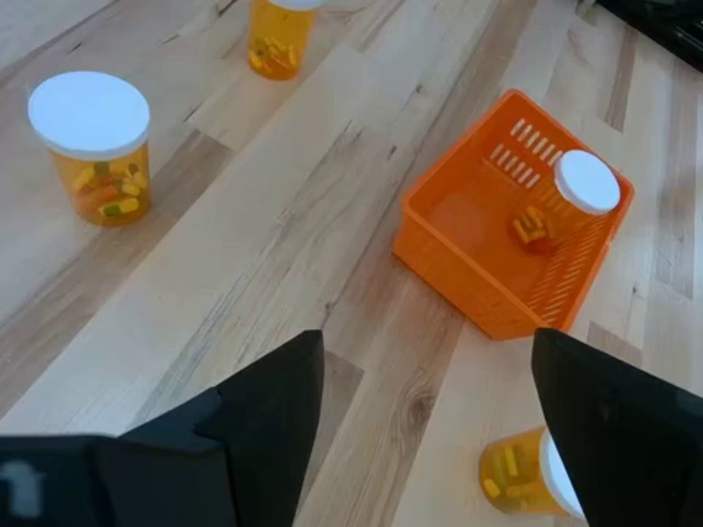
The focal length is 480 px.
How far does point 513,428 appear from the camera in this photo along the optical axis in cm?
27.1

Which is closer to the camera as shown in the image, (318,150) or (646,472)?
(646,472)

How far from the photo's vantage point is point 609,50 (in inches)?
20.06

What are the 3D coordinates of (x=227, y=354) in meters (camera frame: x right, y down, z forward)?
(-0.062, 0.047, 0.246)

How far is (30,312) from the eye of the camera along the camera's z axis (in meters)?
0.231

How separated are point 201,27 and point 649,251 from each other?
0.390 meters

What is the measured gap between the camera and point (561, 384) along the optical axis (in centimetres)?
8.8

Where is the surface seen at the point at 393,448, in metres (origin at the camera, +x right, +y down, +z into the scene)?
(0.022, 0.097, 0.247)

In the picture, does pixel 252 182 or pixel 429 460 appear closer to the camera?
pixel 429 460

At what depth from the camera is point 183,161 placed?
0.291 meters

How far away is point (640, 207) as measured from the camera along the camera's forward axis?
398 millimetres

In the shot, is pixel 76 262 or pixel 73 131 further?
pixel 76 262

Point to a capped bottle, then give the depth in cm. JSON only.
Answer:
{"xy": [590, 185], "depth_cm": 28.5}

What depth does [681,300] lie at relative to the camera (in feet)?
1.184

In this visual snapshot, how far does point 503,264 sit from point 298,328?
15.2 centimetres

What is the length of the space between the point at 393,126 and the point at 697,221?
30.5 centimetres

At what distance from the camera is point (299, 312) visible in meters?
0.267

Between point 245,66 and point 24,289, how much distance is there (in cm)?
20.0
